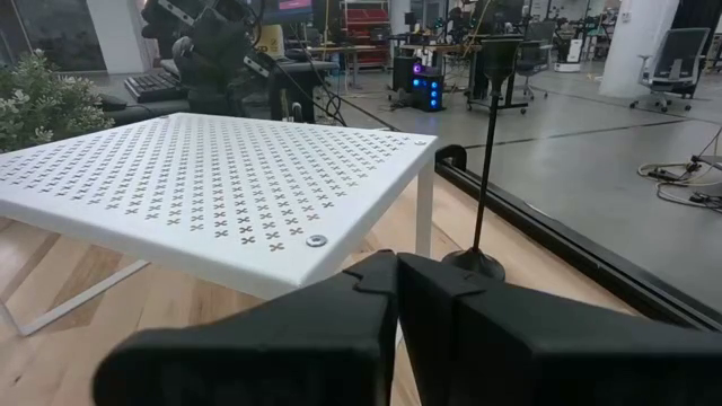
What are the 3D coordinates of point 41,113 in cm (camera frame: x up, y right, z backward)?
(12.1, -42.6, -48.2)

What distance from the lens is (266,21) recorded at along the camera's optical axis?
1079 mm

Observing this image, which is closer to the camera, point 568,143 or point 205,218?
point 205,218

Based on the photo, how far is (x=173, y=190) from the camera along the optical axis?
22.7cm

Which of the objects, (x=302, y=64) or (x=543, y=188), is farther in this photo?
(x=543, y=188)

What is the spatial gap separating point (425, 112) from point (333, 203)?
206.03 inches

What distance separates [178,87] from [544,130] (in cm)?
420.6

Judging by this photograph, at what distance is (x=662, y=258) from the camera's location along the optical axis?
1947 millimetres

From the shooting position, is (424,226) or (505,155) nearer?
(424,226)

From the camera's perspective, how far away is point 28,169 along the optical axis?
0.27m

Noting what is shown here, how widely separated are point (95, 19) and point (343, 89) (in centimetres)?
318.0

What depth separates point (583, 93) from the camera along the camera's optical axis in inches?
209.53

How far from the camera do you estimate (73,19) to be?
4217 mm

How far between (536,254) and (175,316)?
1.296 ft

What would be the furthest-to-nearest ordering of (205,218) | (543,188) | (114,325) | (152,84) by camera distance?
(543,188) > (152,84) > (114,325) > (205,218)

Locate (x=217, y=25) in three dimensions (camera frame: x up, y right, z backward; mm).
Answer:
(244, -197, -496)

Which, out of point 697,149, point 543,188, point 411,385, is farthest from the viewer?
point 697,149

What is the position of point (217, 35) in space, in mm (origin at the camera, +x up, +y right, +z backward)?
(232, -199, -500)

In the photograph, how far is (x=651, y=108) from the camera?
4.78 metres

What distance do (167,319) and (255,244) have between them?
238 millimetres

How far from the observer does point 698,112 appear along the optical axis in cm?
437.2

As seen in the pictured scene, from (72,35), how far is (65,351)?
18.101 feet

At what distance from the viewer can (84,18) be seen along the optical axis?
13.844 feet
